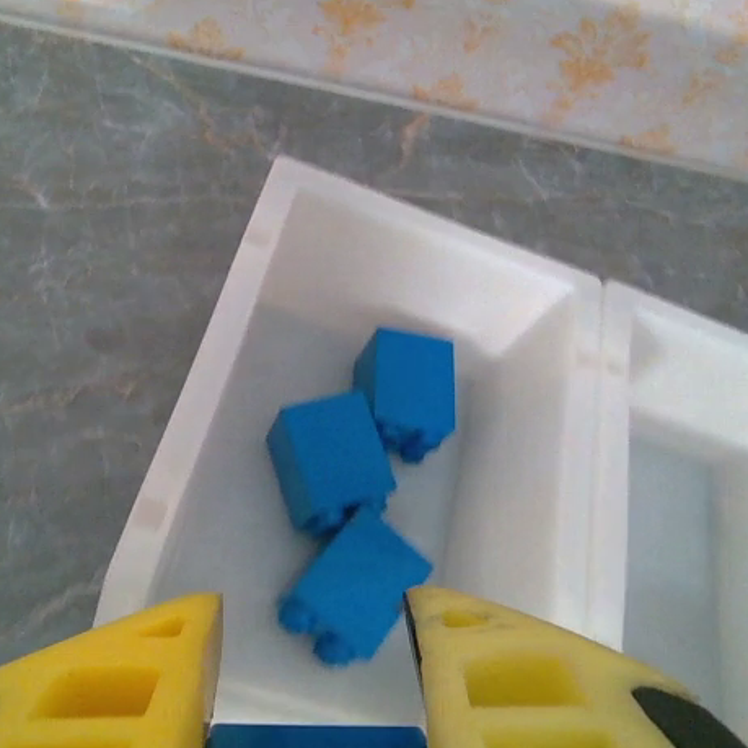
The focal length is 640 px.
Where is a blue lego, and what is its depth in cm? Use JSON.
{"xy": [333, 468], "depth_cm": 21.8}
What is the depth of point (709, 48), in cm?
35.3
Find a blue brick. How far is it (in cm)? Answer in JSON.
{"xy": [344, 603], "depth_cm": 20.1}
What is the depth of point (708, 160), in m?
0.42
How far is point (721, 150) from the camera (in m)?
0.41
